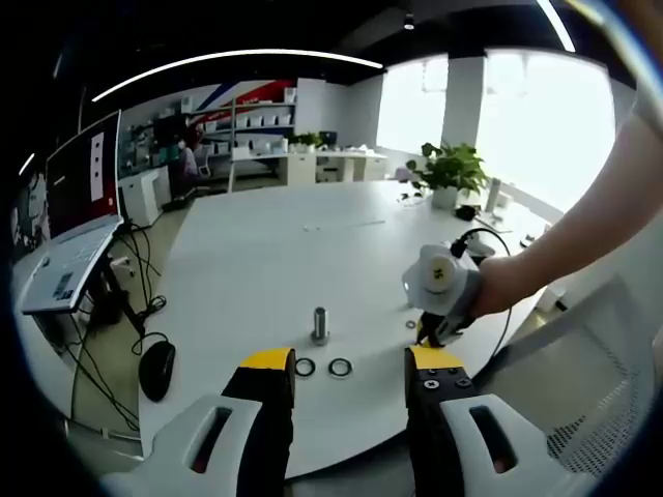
Between the point at (276, 116) and the stud located at (320, 324), which is at greater depth? The point at (276, 116).
Using depth, how far is the point at (379, 174) from the point at (289, 233)? Use inches. 127.0 in.
I wonder if the potted plant located at (451, 169) is further away from the camera than the point at (483, 208). No.
Depth of the point at (379, 174) from the viewer? Use inches. 139.3 in.
Guess how far the point at (177, 236) is from the lens. Use inches. 23.5 in.
In three-dimensional space, how far apart are the point at (528, 279) and the stud located at (320, 324)? Use inches. 11.2 in.
